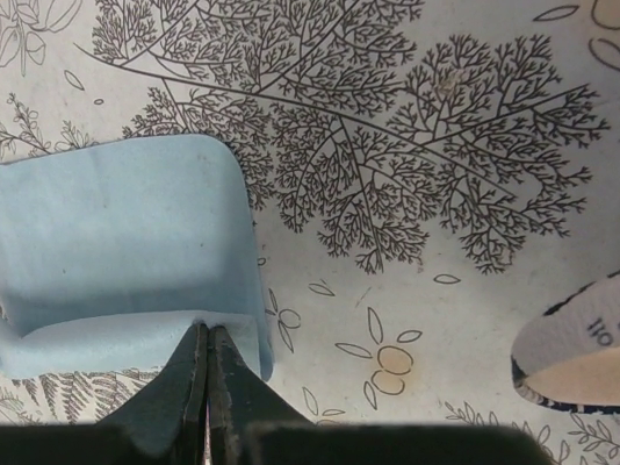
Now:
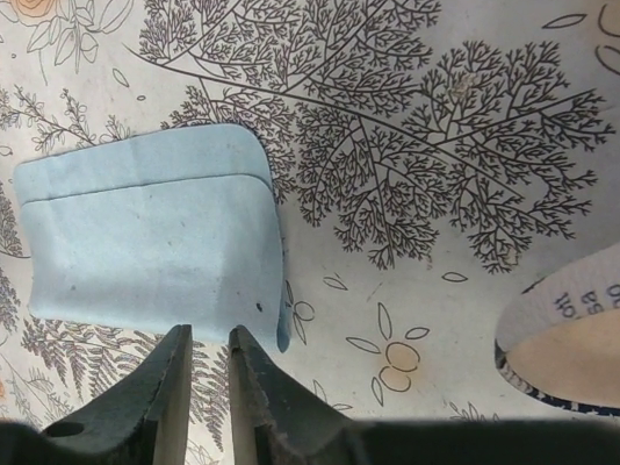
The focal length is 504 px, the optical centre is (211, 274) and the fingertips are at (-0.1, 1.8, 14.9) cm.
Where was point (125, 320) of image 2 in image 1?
[98, 336]
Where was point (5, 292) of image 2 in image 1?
out of view
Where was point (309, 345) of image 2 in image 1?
[296, 353]
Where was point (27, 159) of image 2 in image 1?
out of view
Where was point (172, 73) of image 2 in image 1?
[132, 75]
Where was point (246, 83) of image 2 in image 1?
[215, 83]
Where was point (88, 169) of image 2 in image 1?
[44, 179]
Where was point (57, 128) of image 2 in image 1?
[6, 136]
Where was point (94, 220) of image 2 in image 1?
[56, 233]
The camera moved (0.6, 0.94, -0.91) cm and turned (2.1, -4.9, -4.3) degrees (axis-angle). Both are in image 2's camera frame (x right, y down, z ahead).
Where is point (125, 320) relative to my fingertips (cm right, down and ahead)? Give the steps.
In image 1: (98, 336)
Lens distortion: small
Corrected for the turn = (98, 336) rotated by (-2.1, 4.9, 4.3) degrees = (137, 347)
Shift in y = 347 - 320 = 27 px
Pixels from centre = 347 - 274 = 73 px
Depth = (focal length · move down - pixels from centre · move ahead) / shift = (504 · 0.94 - 73 · (-0.91)) / 27 = (473.76 - (-66.43)) / 27 = 540.19 / 27 = 20.0 cm
Right of the camera = (x - centre x) · depth / focal length = (125 - 211) · 20.0 / 504 = -3.4 cm
Down from the camera = (y - centre y) · depth / focal length = (320 - 274) · 20.0 / 504 = 1.8 cm
Offset = (right, down, depth) - fingertips = (-3.4, 1.8, 20.0) - (-0.1, 1.8, 14.9) = (-3.3, 0.0, 5.1) cm
Between the fingers? no
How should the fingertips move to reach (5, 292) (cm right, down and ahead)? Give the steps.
In image 1: out of view, so can't triangulate
Estimated depth ≈ 27.5 cm
Right of the camera = (x - centre x) · depth / focal length = (5 - 211) · 27.5 / 504 = -11.2 cm
Down from the camera = (y - centre y) · depth / focal length = (292 - 274) · 27.5 / 504 = 1.0 cm
Offset = (right, down, depth) - fingertips = (-11.2, 1.0, 27.5) - (-0.1, 1.8, 14.9) = (-11.1, -0.8, 12.6) cm
Between the fingers? no
